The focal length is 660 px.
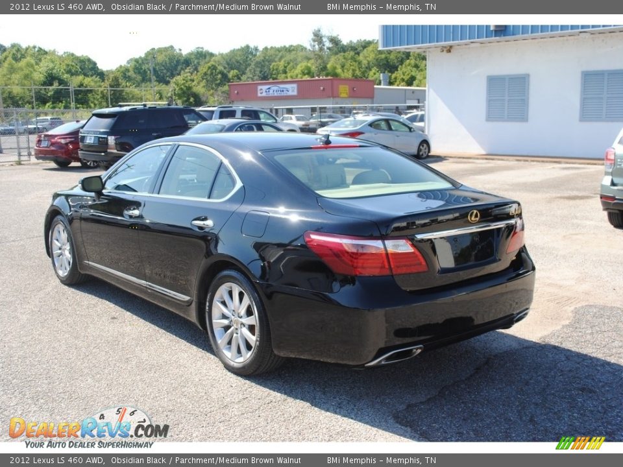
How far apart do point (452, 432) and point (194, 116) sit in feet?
56.0

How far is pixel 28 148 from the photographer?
78.8 ft

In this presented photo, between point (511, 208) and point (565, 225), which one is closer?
point (511, 208)

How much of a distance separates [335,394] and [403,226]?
3.81 feet

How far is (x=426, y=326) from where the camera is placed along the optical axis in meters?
3.75

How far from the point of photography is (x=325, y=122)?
1307 inches

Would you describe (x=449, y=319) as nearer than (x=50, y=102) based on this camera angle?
Yes

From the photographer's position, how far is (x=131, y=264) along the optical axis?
17.8ft

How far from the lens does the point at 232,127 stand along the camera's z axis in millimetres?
16828

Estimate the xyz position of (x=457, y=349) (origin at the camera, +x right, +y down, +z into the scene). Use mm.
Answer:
(1059, 843, 4789)

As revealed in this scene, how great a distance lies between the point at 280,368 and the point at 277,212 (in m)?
1.11

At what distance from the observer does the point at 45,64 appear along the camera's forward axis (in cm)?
7912

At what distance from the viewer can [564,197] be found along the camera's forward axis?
40.2 feet

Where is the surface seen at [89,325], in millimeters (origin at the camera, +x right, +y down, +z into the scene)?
(-1819, 752, 5418)

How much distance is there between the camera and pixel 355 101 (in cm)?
6103

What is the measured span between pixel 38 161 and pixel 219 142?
2201cm

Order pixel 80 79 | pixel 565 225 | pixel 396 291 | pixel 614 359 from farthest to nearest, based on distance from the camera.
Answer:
pixel 80 79 > pixel 565 225 > pixel 614 359 > pixel 396 291

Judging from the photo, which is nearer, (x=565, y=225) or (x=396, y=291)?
(x=396, y=291)

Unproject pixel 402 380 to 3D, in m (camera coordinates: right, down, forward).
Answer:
(0.59, 0.95, 4.29)

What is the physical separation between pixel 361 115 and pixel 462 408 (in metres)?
19.3

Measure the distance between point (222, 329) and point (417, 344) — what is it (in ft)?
4.65

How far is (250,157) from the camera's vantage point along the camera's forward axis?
4.57m

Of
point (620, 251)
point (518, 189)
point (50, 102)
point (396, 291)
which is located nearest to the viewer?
point (396, 291)
